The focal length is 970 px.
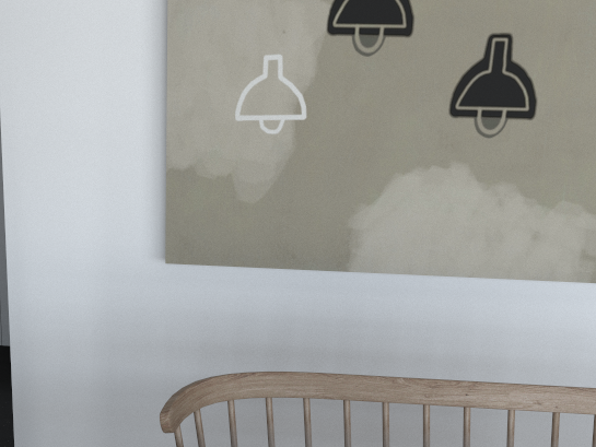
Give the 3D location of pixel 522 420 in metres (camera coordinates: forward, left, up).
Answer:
(2.82, -0.63, -0.56)

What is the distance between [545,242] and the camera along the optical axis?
2.62 metres

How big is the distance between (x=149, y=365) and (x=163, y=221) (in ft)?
1.44

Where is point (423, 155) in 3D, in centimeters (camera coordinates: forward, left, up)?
(255, -32, 17)

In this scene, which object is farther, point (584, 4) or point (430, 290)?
point (430, 290)

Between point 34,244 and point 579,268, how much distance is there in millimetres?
1481

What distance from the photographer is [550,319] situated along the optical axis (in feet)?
8.98

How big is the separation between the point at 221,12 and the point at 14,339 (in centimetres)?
112

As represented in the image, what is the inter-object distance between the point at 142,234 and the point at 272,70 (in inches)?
23.1

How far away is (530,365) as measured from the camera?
278cm

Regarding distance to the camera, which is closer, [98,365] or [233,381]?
[233,381]

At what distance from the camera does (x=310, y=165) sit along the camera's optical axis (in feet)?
8.40

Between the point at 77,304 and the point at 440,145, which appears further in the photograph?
the point at 77,304

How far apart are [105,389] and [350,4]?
129 centimetres

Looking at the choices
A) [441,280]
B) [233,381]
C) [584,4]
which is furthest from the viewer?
[441,280]

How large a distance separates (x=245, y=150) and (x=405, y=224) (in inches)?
18.4

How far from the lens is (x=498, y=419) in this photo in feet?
9.25

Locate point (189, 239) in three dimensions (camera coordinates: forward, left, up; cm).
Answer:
(261, 30, -4)

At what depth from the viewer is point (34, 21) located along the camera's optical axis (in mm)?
2510

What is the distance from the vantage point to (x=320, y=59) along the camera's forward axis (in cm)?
248

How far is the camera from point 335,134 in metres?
2.54

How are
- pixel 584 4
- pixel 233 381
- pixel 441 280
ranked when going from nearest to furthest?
1. pixel 233 381
2. pixel 584 4
3. pixel 441 280

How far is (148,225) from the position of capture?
266 centimetres
